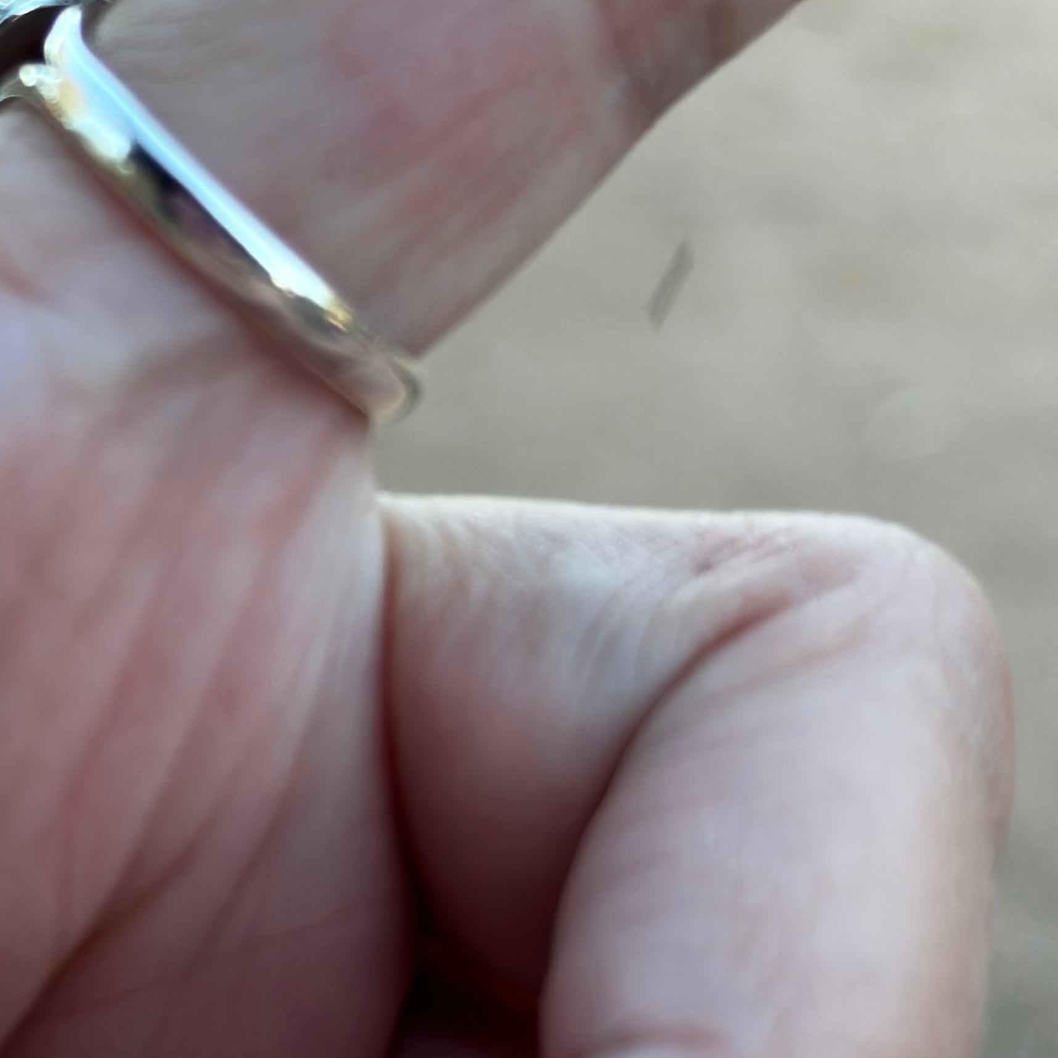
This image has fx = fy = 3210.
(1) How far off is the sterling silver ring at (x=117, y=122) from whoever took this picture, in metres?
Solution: about 0.11 metres
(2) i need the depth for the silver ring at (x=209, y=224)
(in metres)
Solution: about 0.11 metres
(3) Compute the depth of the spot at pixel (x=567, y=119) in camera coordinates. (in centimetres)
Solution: about 12 centimetres
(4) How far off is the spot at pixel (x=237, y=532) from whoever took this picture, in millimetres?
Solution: about 119 millimetres
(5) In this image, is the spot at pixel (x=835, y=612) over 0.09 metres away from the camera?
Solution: yes
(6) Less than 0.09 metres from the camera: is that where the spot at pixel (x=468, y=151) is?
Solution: no
